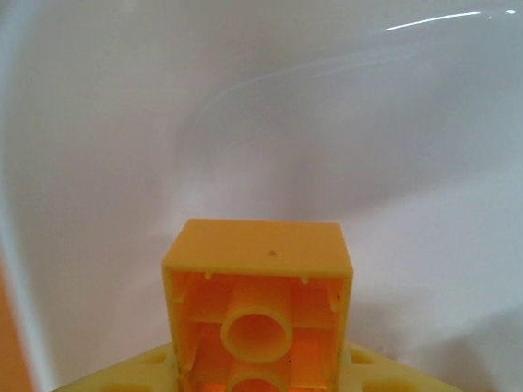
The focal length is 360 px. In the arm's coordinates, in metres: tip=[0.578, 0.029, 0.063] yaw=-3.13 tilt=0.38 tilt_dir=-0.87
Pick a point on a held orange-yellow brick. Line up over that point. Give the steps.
Held orange-yellow brick: pixel (255, 277)
Going straight down, the gripper lands at: (258, 362)
Gap right in the picture ≈ 0.004 m
Gap up in the picture ≈ 0.028 m
Picture right, in the arm's axes = (cos(yaw), sin(yaw)) = (cos(-3.13), sin(-3.13)) = (-1.000, -0.012)
Picture up, in the arm's axes = (-sin(yaw), cos(yaw)) = (0.012, -1.000)
Move = gap right · picture right + gap up · picture up = 0.004 · (-1.000, -0.012) + 0.028 · (0.012, -1.000) = (-0.004, -0.028) m
Goal = tip + move = (0.578, 0.029) + (-0.004, -0.028) = (0.574, 0.001) m
Length of the move = √((-0.004)² + (-0.028)²) = 0.028 m
Lined up already (within 0.02 m)? 0.028 ≥ 0.02, so no
